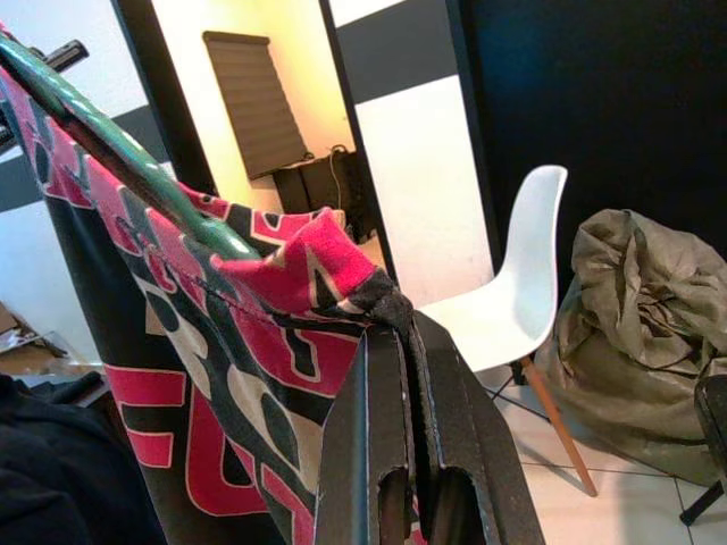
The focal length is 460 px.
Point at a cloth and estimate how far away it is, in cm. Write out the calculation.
Position in the image: (642, 317)
Endpoints: (616, 448), (685, 233)
Size in the image = √((685 - 616)² + (448 - 233)²) = 226 px
Physical size ≈ 51.6 cm
Distance = focal length · physical size / size in the image = 460 · 51.6 / 226 = 105.0 cm
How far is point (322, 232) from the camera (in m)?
0.09
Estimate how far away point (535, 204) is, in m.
1.02
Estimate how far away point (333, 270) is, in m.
0.09
